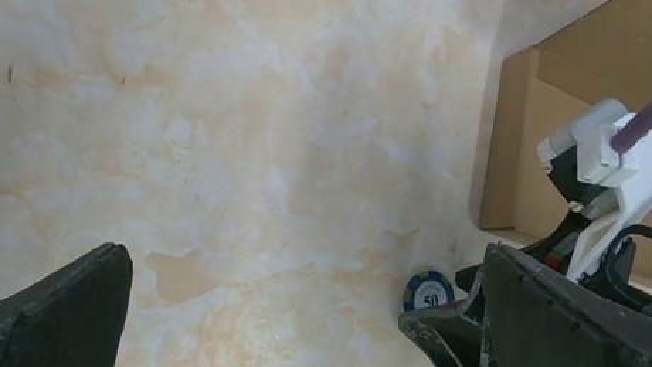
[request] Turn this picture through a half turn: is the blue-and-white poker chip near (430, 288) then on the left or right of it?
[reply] Left.
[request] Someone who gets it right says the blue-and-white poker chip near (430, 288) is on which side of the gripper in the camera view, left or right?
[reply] Right.
